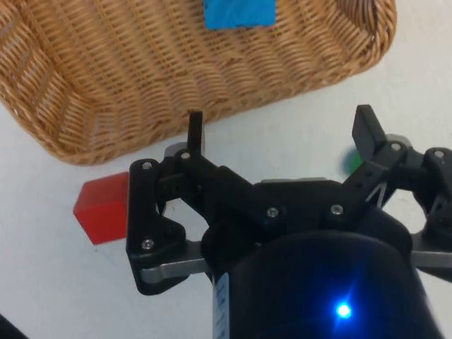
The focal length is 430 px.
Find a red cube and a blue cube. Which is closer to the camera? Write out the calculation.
Red cube: at (103, 206), depth ≈ 41.2 cm
Blue cube: at (239, 12), depth ≈ 29.7 cm
Compare the depths: 29.7 < 41.2
Answer: blue cube
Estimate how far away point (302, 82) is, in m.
0.334
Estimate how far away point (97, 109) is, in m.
0.388
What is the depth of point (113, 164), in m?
0.444
